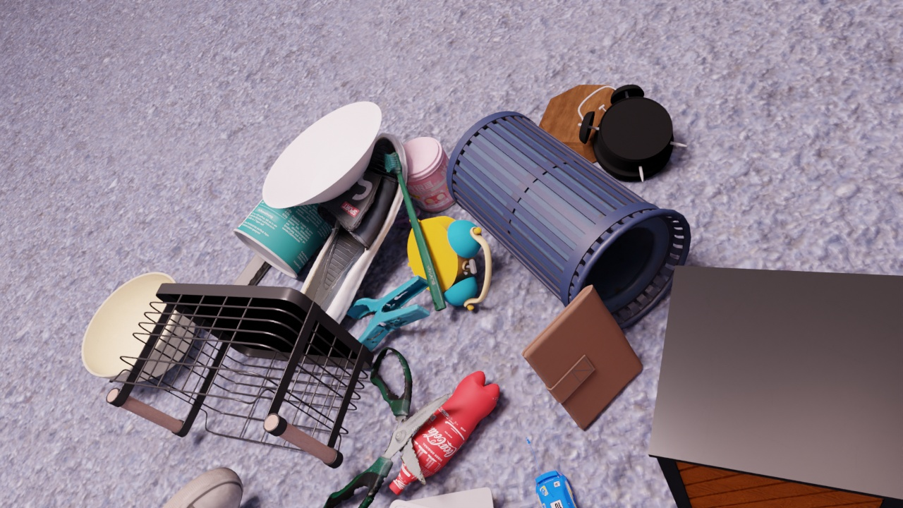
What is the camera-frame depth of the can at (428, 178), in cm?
81.9
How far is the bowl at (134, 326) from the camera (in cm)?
85.5
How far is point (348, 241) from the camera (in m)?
0.745
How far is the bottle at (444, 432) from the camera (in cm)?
63.3
